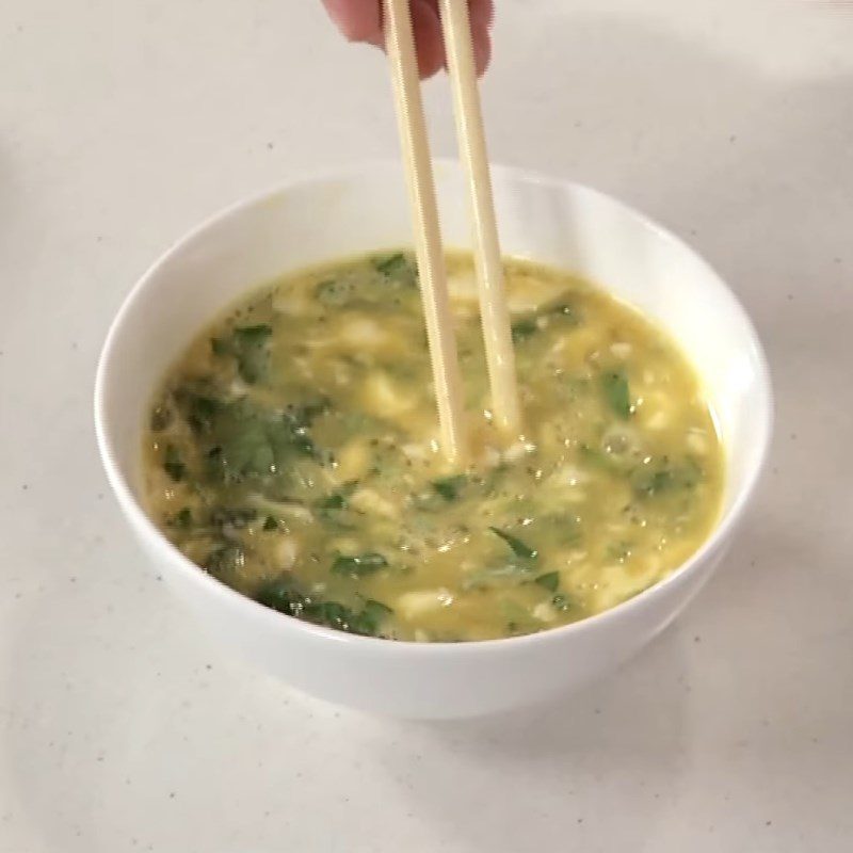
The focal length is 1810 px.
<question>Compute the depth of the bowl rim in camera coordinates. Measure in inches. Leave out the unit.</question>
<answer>13.8</answer>
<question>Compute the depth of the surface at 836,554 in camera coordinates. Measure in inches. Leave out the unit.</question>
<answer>17.4</answer>
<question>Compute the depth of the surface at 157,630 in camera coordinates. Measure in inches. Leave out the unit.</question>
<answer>16.9</answer>
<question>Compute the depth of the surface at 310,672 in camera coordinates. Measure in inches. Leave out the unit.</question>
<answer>14.4</answer>
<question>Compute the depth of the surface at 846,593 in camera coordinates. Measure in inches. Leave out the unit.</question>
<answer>17.0</answer>
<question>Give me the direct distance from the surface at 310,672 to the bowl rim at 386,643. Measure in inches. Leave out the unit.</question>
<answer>0.9</answer>
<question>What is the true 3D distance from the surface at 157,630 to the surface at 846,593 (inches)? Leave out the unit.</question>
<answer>6.5</answer>
